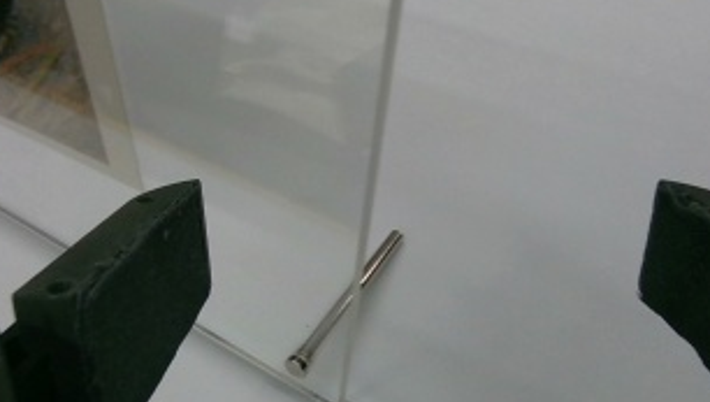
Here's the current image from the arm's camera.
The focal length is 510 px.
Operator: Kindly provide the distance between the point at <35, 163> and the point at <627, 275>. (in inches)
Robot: 10.1 inches
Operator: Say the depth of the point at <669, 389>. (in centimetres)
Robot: 16.1 centimetres
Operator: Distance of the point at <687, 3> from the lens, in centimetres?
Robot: 32.4 centimetres
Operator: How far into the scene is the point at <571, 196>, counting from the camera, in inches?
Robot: 8.5 inches
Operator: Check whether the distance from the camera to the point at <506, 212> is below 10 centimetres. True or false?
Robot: false
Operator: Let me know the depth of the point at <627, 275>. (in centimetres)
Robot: 18.9 centimetres
